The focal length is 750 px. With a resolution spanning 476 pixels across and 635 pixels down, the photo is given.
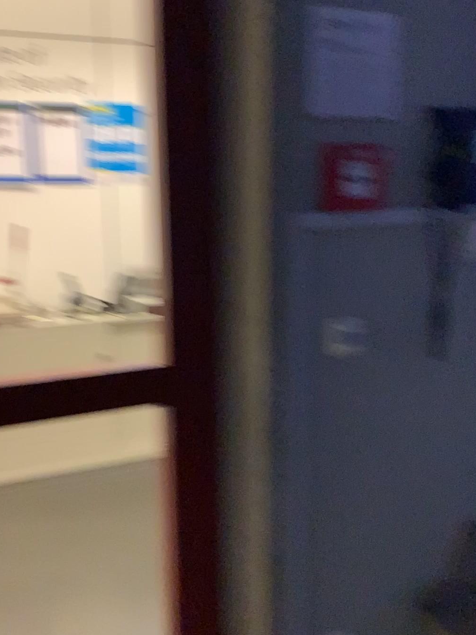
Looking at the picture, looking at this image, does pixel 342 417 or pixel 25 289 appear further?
pixel 25 289

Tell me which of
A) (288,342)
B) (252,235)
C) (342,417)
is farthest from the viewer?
(342,417)

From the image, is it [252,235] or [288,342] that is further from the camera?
[288,342]

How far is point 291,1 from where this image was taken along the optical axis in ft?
5.01

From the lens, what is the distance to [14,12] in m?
3.83

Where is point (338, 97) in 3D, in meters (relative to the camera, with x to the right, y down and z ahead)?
(0.21, -0.46, 1.61)

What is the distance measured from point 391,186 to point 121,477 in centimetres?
237

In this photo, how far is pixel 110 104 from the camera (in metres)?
4.10

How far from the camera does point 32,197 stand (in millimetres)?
4039

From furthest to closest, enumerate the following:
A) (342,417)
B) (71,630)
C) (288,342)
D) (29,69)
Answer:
(29,69)
(71,630)
(342,417)
(288,342)

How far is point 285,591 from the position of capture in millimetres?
1785

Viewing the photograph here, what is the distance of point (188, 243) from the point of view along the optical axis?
1600 mm

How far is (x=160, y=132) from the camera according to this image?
5.07 feet

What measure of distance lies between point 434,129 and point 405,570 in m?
1.11

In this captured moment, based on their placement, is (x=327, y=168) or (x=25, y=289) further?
(x=25, y=289)

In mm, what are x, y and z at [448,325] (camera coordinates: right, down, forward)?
(527, 19, 1890)

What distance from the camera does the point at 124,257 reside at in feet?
14.2

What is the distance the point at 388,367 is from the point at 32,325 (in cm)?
248

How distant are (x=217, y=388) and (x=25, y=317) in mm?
2489

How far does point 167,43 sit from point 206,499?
982mm

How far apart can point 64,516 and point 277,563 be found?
1.72 metres

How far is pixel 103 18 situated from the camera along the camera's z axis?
402 centimetres

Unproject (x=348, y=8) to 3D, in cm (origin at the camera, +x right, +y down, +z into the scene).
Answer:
(23, -64, 159)
